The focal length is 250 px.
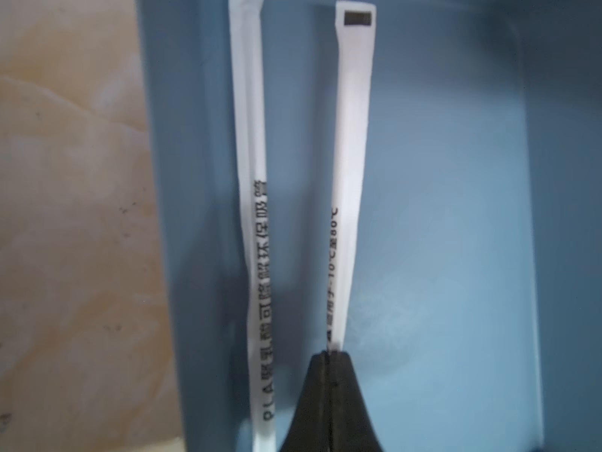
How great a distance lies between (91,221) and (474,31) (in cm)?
19.0

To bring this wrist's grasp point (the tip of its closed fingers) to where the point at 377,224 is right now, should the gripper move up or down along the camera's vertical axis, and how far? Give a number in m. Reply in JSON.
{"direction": "up", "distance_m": 0.050}

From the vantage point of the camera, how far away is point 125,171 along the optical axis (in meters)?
0.102

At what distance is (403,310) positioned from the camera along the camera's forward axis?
0.387 feet

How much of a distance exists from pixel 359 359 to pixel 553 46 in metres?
0.171

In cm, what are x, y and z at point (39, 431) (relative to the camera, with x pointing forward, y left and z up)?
(10.0, 9.1, -6.7)

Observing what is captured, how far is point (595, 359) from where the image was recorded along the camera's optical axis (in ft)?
0.350

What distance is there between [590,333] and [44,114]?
0.243 metres

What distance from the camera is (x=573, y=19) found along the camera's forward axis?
10.3cm

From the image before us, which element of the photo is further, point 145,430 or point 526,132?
point 526,132

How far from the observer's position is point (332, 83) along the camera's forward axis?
0.107 meters

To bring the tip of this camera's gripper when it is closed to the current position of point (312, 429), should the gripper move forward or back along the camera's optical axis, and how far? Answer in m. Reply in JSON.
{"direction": "back", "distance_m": 0.034}

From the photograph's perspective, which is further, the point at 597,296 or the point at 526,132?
the point at 526,132

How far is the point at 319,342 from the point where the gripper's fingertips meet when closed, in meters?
0.017

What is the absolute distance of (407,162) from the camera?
116mm

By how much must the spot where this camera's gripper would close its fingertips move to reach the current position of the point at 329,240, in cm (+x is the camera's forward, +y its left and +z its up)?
(1.6, -0.2, 4.4)

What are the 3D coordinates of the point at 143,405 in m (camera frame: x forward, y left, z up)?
(0.105, 0.059, -0.064)

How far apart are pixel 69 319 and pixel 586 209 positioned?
22.1 centimetres

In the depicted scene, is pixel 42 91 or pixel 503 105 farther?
pixel 503 105

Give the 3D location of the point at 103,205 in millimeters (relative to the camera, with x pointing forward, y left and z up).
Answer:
(101, 72, 7)

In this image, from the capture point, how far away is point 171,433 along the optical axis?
0.107 metres

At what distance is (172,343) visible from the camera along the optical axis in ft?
0.348

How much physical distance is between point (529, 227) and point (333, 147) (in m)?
0.120

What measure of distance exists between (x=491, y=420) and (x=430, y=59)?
17.8 cm

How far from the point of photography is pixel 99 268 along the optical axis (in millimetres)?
102
